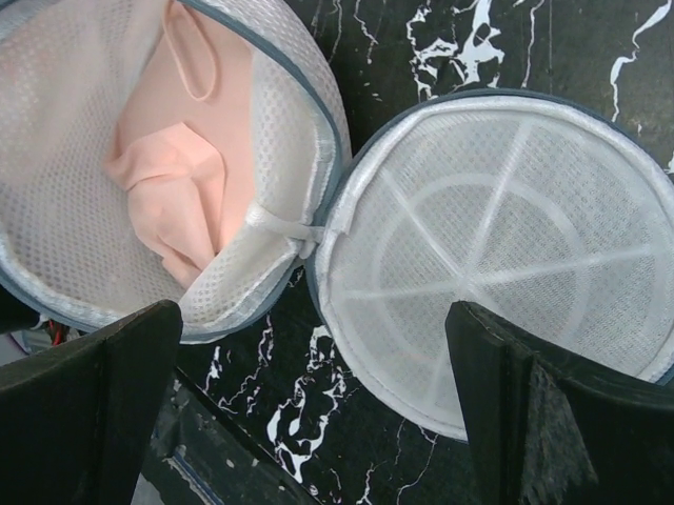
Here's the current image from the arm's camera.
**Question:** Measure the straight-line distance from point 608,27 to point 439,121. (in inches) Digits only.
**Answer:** 2.8

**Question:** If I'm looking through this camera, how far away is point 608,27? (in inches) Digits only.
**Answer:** 6.9

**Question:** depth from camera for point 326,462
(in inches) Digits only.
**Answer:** 11.1

